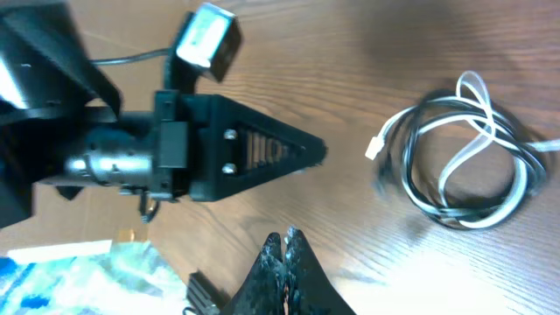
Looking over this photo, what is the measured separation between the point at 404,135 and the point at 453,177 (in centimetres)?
7.2

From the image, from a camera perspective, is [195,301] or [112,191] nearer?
[195,301]

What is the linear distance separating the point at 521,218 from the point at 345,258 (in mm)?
201

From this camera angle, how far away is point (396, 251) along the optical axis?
334 millimetres

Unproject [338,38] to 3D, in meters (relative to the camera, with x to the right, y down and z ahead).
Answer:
(0.092, -0.176, 0.426)

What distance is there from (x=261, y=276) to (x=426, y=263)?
1.003 ft

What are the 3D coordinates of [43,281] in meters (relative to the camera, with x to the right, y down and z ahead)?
(-0.656, 0.351, 0.789)

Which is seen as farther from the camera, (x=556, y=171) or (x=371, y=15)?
(x=371, y=15)

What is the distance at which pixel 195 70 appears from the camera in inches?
7.91

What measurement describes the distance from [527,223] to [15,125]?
0.40 m

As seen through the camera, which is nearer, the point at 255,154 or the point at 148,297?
the point at 255,154

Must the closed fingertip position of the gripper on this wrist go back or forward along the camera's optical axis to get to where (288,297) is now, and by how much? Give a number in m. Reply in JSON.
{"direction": "back", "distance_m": 0.033}

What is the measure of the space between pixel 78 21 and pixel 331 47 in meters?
0.68

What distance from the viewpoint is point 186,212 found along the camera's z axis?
0.74 m

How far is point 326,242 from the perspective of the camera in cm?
40.9

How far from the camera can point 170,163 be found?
15.9 cm

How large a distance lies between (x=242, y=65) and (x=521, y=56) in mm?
468

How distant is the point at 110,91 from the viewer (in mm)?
185

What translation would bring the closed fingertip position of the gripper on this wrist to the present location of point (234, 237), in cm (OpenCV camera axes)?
(-8.7, 13.0, 48.0)

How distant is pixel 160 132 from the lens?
15.9cm

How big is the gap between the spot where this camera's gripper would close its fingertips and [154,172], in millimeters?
98

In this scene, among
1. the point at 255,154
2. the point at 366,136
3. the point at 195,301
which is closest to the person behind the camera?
the point at 255,154

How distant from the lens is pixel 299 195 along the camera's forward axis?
1.495 feet

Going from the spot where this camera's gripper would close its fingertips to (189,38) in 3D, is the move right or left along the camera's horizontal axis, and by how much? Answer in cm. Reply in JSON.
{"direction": "left", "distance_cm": 5.8}

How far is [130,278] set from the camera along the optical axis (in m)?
0.94

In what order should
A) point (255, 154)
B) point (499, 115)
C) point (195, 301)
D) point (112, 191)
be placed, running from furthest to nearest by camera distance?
point (112, 191) → point (195, 301) → point (499, 115) → point (255, 154)

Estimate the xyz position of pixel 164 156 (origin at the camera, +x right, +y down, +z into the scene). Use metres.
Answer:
(-0.063, 0.000, 0.159)
